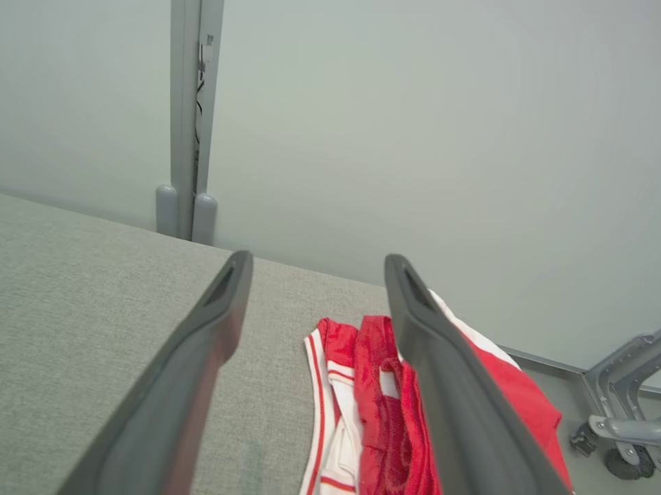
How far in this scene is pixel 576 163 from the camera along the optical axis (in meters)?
0.53

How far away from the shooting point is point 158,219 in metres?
0.63

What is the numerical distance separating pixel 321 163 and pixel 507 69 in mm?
295

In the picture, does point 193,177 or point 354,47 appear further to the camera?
point 193,177

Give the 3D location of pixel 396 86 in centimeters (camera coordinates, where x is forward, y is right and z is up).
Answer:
(47.6, 9.3, 23.1)

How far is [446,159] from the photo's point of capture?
54.1 cm

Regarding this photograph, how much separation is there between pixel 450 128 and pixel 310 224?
290 millimetres

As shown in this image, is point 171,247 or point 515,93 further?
point 515,93

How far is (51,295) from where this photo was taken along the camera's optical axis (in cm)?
25.2

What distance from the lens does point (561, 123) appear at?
1.613 feet

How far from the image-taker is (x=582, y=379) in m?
0.81

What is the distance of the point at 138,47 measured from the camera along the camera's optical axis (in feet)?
1.49

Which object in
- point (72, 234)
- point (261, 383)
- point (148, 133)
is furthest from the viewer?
point (148, 133)

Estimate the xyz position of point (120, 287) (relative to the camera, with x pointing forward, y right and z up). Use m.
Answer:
(0.280, -0.179, -0.033)

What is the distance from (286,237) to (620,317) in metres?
0.76

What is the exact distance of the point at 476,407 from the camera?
0.06 meters

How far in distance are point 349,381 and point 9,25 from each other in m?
0.66

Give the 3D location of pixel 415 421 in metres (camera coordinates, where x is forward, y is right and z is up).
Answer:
(0.205, 0.051, -0.105)

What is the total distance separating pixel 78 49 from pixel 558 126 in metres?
0.71

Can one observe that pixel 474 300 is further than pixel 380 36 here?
Yes

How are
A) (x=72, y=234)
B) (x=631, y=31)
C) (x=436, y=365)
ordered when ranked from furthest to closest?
(x=631, y=31) → (x=72, y=234) → (x=436, y=365)

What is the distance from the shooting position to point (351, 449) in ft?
0.74
